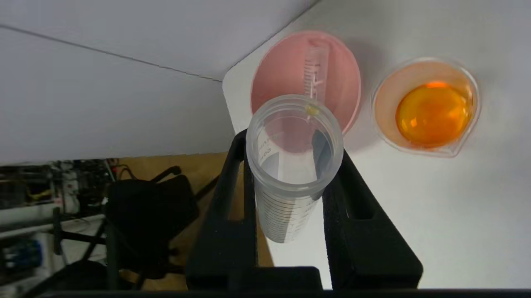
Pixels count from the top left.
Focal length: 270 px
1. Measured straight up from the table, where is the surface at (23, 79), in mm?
267 mm
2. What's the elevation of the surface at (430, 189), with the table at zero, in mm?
0 mm
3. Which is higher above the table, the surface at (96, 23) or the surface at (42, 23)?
the surface at (42, 23)
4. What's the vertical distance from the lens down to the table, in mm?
364 mm
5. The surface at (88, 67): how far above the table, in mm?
209 mm
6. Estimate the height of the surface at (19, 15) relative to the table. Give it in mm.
291 mm
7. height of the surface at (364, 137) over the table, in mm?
0 mm
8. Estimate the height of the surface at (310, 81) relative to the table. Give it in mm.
59 mm
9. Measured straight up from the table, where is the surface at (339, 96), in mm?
17 mm
